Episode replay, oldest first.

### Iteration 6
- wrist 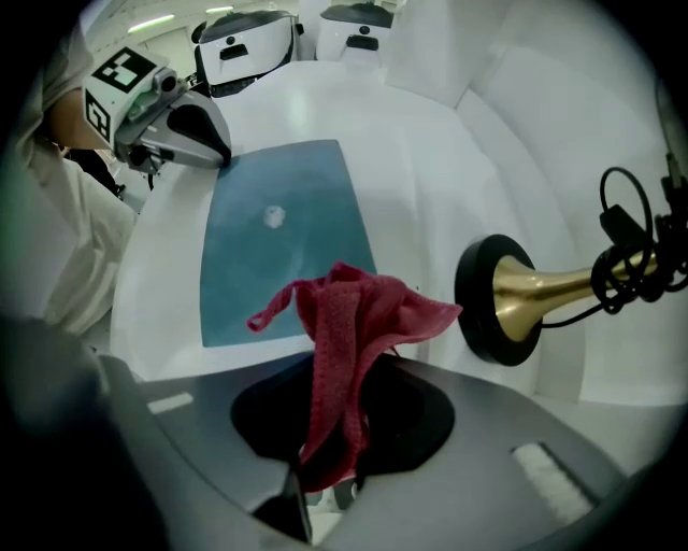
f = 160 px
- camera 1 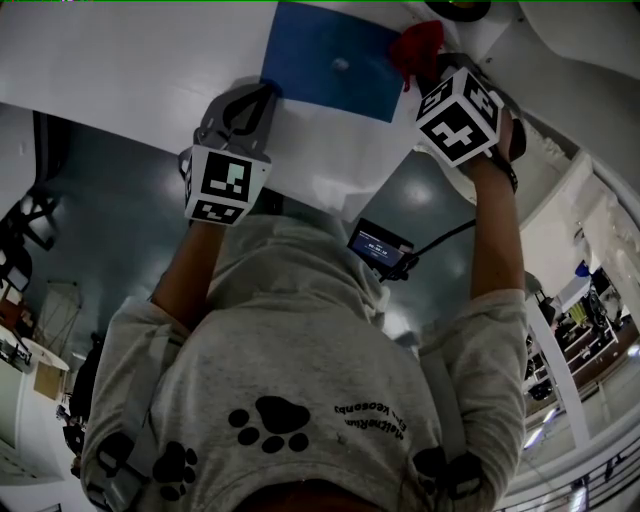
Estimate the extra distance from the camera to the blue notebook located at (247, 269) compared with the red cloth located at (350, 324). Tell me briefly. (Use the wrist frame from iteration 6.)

3.9 cm behind.

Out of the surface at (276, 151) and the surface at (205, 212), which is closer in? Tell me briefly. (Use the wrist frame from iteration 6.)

Going with the surface at (205, 212).


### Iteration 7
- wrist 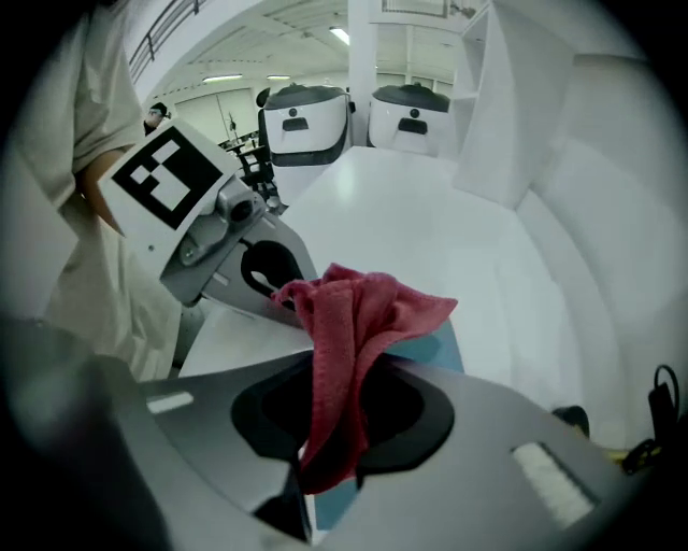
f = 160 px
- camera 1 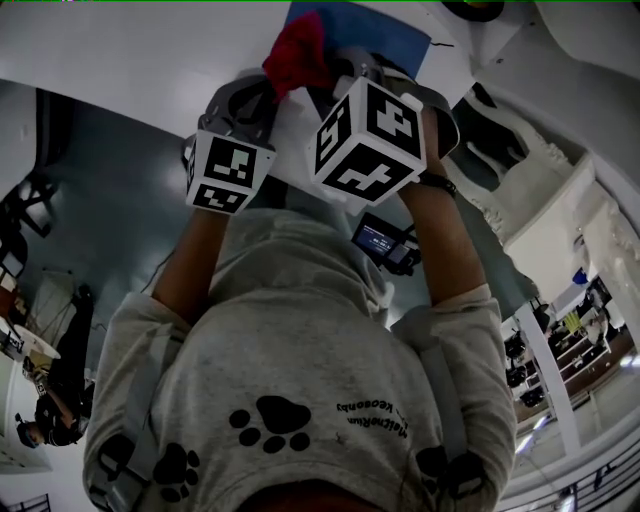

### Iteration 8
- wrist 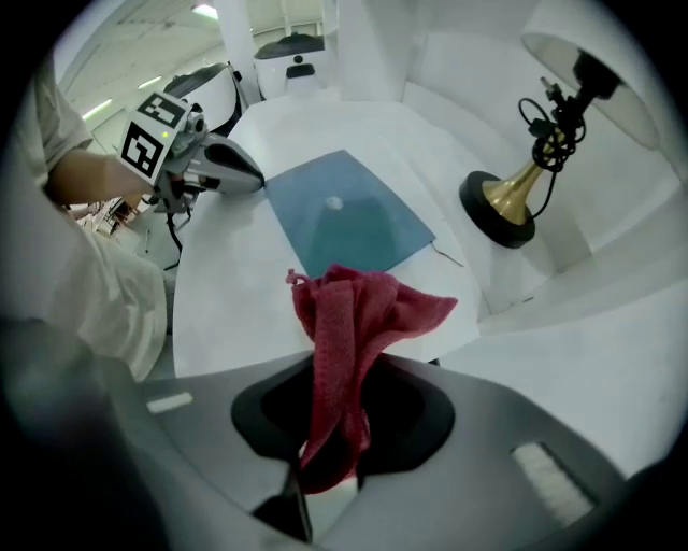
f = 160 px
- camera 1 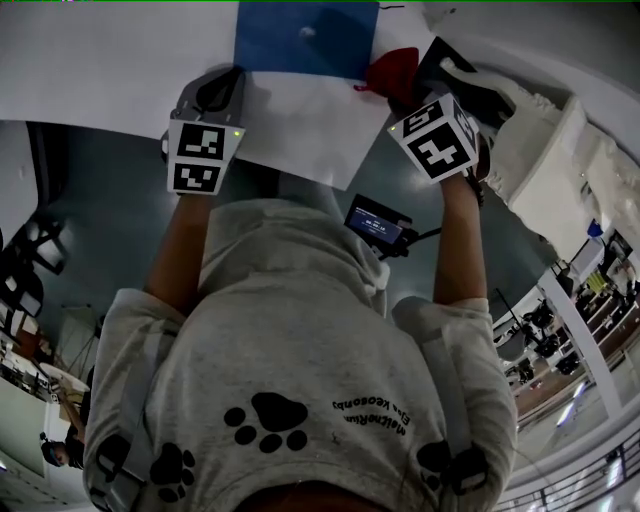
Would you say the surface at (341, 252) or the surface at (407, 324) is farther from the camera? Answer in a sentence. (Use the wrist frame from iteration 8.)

The surface at (341, 252) is further.

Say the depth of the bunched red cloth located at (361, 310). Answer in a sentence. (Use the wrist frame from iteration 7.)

It's 9.4 cm away.

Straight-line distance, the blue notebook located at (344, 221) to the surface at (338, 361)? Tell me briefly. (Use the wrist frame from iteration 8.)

~14.8 cm

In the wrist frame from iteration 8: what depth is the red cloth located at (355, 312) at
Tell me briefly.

Somewhere near 9.8 cm.

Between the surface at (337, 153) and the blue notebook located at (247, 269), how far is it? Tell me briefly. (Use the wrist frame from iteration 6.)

Around 16.5 cm.

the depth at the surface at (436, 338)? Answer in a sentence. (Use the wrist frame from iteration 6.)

It's about 12.3 cm away.

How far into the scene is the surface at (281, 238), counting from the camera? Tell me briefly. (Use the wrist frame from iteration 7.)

13.8 cm or so.

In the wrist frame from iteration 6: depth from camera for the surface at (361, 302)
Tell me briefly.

Looks like 9.5 cm.

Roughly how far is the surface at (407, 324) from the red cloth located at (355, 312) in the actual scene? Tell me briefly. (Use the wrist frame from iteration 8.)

Around 3.7 cm, point to point.

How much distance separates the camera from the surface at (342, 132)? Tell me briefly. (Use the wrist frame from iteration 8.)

Looks like 28.5 cm.

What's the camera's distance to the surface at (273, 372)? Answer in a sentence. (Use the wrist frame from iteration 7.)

It's about 6.1 cm away.

